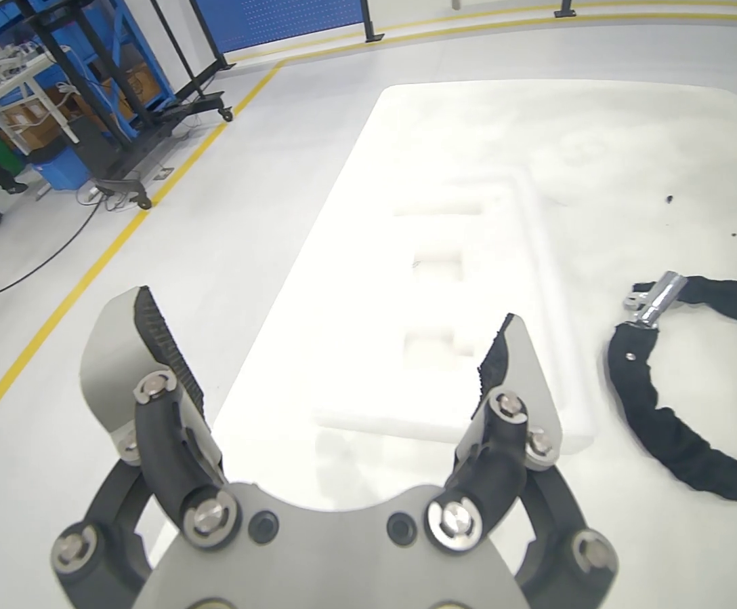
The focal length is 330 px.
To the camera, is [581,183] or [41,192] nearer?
[581,183]

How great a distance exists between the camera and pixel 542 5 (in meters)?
2.282

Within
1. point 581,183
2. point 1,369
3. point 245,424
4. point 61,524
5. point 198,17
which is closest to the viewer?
point 245,424

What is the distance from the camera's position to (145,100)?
7.769ft

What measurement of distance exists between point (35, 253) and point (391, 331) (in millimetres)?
2552

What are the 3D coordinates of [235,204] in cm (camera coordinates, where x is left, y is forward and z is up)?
(68.2, 159.5, 51.4)

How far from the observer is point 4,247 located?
6.130 ft

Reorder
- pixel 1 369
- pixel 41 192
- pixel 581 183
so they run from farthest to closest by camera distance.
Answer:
1. pixel 41 192
2. pixel 1 369
3. pixel 581 183

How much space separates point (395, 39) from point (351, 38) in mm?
409

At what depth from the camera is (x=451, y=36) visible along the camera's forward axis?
2.420m

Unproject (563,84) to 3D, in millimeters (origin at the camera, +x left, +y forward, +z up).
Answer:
(-338, 563, 380)

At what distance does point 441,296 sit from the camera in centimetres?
30.5

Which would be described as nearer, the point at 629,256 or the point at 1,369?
the point at 629,256

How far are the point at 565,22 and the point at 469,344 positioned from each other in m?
3.102

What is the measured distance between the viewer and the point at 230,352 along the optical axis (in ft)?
3.515

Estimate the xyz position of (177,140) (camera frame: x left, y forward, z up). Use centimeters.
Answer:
(143.3, 224.6, 123.9)

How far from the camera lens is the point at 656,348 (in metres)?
0.286

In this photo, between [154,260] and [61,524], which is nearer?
[61,524]

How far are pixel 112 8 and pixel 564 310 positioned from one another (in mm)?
3395

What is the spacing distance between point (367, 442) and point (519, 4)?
3.287 meters

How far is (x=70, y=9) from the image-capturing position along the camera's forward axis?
4.636ft

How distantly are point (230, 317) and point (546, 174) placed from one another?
106.0 cm

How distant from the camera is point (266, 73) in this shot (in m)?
2.732
